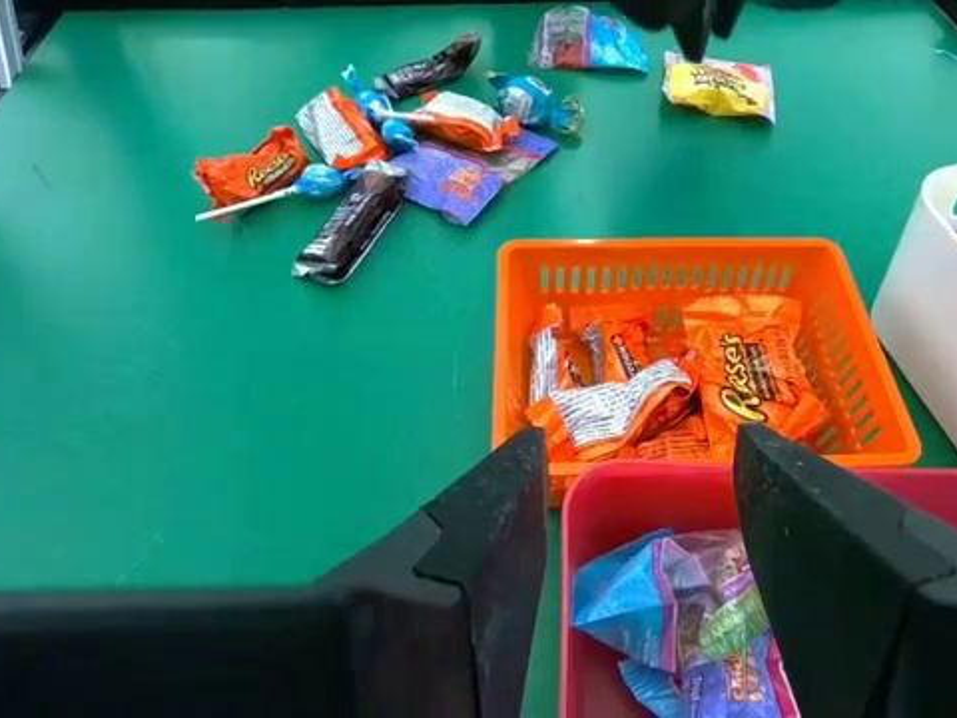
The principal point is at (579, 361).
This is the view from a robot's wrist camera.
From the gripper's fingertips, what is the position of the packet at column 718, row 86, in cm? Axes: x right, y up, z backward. (8.8, 20.4, -33.6)
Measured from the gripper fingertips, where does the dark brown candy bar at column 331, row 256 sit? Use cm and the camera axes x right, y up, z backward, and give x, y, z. (-13.7, 7.1, -22.7)
